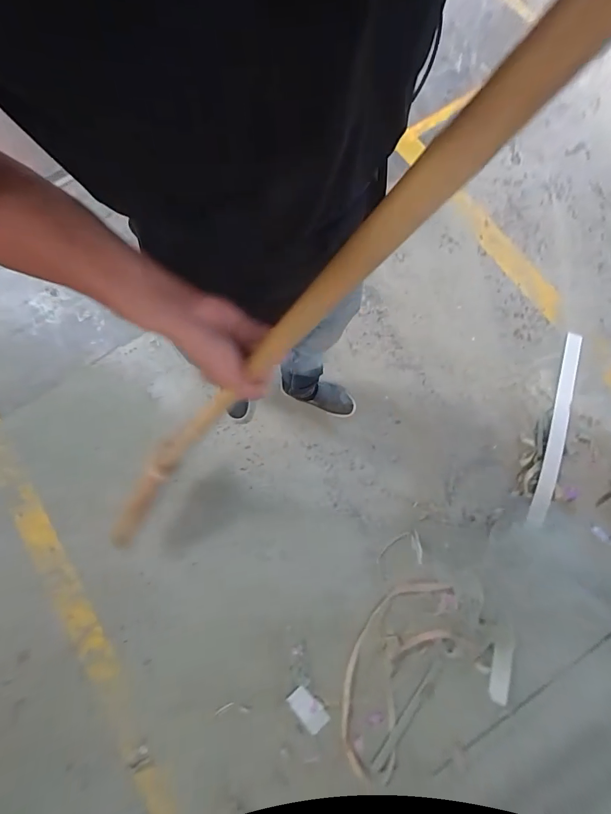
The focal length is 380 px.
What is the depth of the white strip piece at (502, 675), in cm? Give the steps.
Edges: (506, 642), (498, 705)
Real size ≈ 17.7 cm
Size in the image = sqrt((506 - 498)^2 + (705 - 642)^2) = 64 px
Depth = focal length * real size / size in the image = 380 * 17.7 / 64 = 105.1 cm
